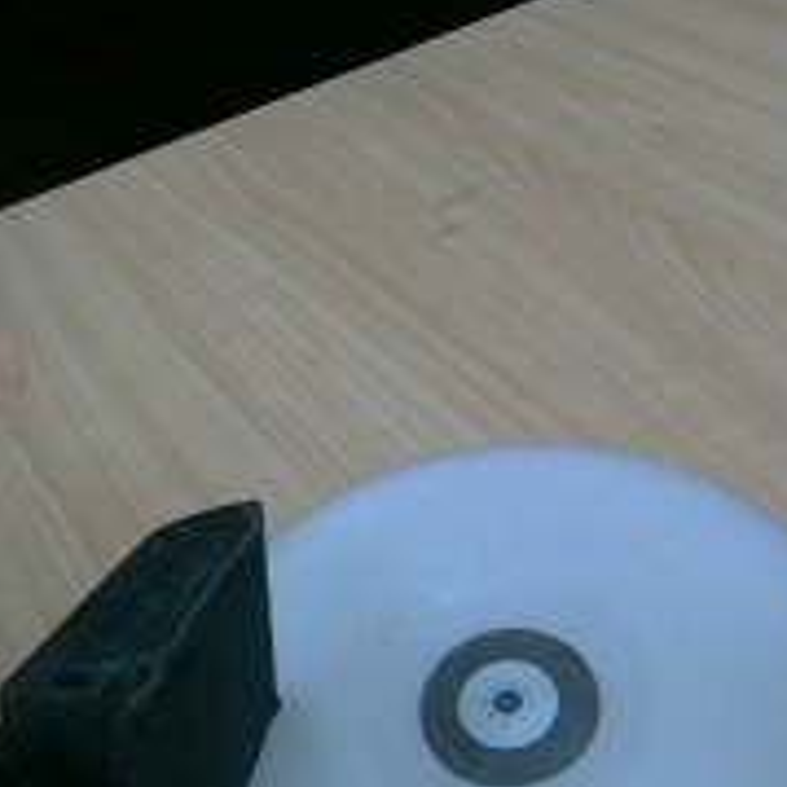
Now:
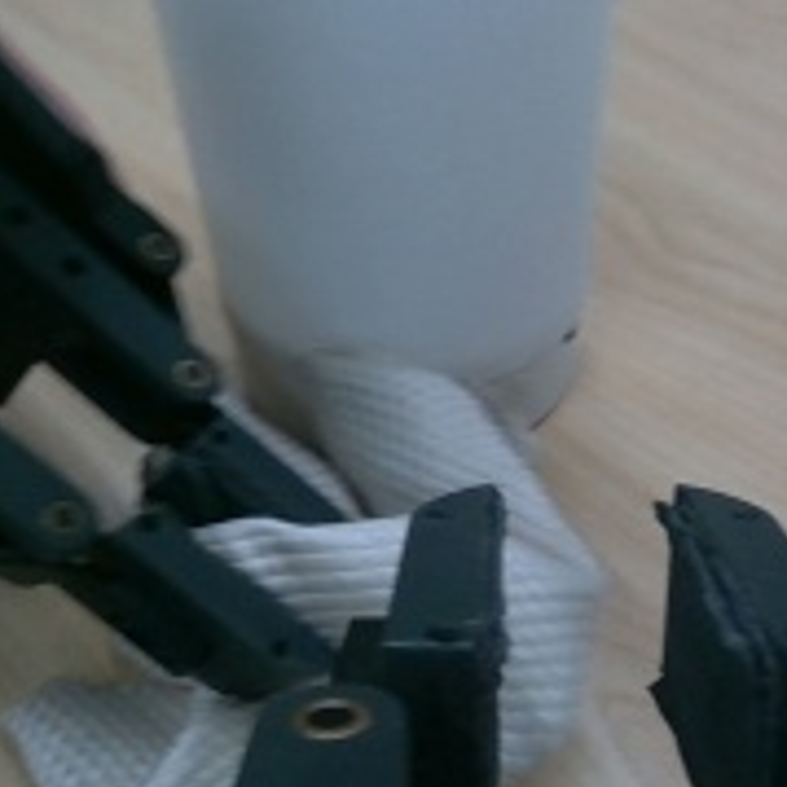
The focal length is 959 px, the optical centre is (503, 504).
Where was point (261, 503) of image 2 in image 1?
moved
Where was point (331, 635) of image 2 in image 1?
moved
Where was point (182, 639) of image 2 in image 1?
moved
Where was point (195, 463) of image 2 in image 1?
moved
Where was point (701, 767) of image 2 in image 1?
on the gripper
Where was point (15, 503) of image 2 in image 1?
moved
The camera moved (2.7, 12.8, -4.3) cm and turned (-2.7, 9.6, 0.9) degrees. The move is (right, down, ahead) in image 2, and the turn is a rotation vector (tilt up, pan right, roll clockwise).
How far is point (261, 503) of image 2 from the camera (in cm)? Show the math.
Match in image 1: it moved, so can't triangulate
Depth by eye ≈ 15.3 cm
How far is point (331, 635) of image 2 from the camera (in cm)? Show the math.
Match in image 1: it moved, so can't triangulate
Depth by eye ≈ 15.5 cm
